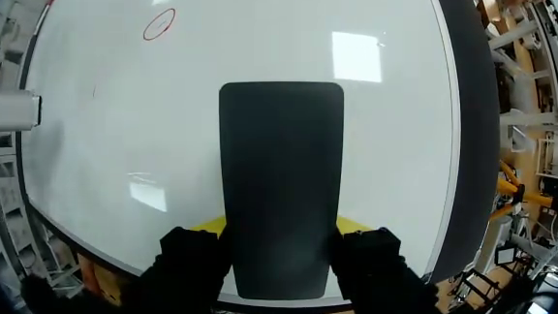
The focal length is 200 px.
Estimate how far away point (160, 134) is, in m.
0.178
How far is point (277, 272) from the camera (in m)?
0.086
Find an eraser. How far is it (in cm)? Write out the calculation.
Pixel: (282, 188)
Endpoints: (223, 190), (339, 190)
Apparent span = 339 - 223 = 116 px
True span ≈ 4.9 cm
Depth = focal length * true span / apparent span = 200 * 4.9 / 116 = 8.4 cm
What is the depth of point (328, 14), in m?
0.170
